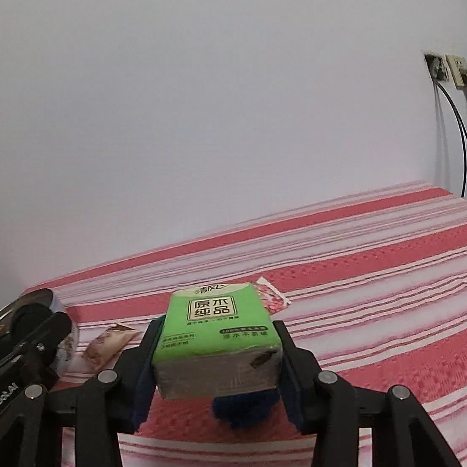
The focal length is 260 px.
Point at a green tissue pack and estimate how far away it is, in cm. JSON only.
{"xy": [213, 332], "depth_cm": 9.7}
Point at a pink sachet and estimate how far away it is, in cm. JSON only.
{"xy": [272, 298], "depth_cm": 26.7}
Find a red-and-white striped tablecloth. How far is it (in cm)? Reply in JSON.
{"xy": [402, 307], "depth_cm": 18.8}
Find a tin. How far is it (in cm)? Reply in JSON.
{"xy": [2, 319], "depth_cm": 34.2}
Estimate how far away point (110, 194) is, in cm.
51.9
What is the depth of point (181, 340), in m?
0.094
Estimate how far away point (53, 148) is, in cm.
47.4
